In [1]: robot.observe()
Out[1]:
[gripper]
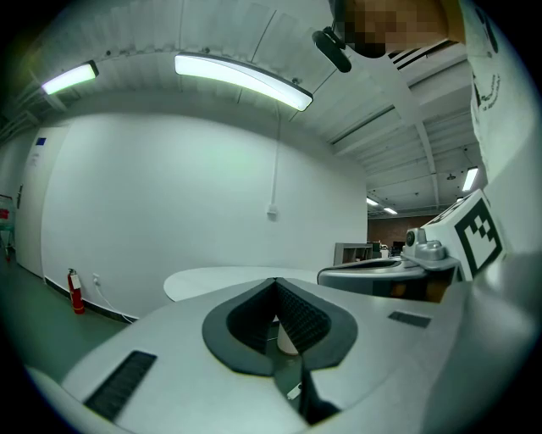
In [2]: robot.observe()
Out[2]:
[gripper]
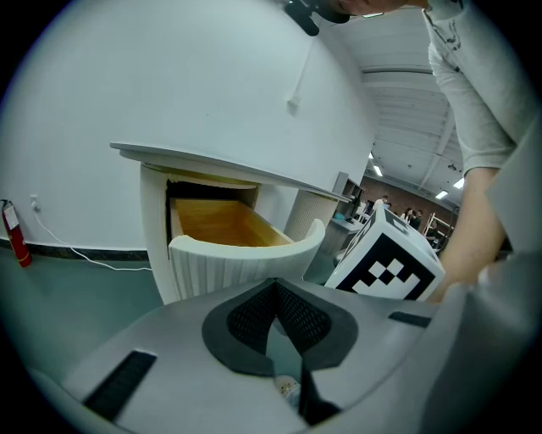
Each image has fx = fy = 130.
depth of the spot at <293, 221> 86.7 cm
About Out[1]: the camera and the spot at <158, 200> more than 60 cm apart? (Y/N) Y
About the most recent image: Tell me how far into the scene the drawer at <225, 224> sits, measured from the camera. 41.0 cm
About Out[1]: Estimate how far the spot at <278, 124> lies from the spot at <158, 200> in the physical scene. 157.1 cm
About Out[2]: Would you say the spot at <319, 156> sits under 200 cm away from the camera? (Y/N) Y
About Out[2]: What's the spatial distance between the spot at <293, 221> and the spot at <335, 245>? 98.3 cm
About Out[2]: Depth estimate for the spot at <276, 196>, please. 103.8 cm
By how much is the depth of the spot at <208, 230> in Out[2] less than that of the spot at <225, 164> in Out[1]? 77.5 cm
